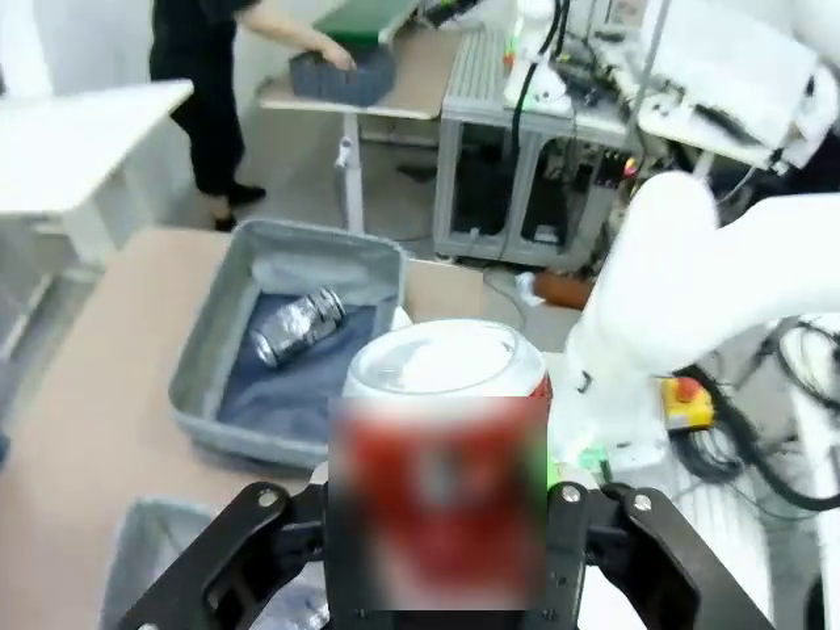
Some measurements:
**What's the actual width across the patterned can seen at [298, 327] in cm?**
6.0 centimetres

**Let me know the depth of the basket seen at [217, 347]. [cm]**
54.2 centimetres

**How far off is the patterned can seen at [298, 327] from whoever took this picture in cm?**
56.0 centimetres

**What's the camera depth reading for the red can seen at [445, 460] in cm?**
8.8 centimetres

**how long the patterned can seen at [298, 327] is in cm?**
12.0 centimetres

